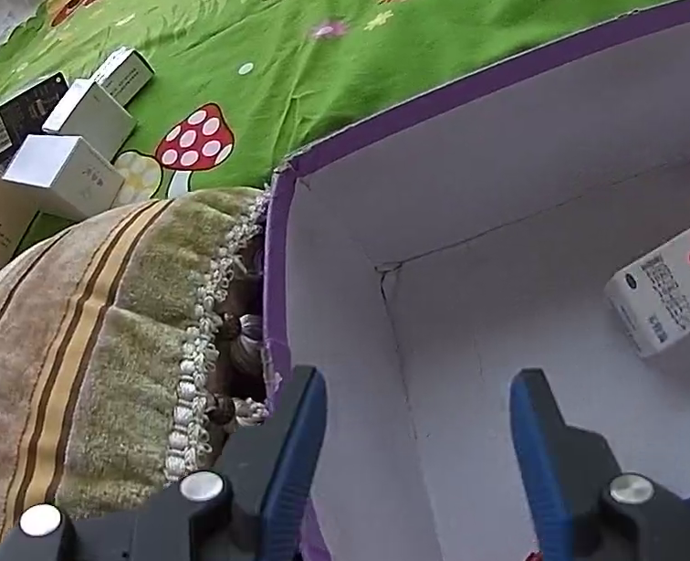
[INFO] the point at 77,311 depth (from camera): 180 millimeters.
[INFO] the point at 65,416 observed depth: 150 millimeters.
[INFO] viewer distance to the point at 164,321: 191 millimeters.
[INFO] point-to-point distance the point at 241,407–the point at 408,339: 140 millimeters.
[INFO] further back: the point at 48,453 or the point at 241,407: The point at 241,407.
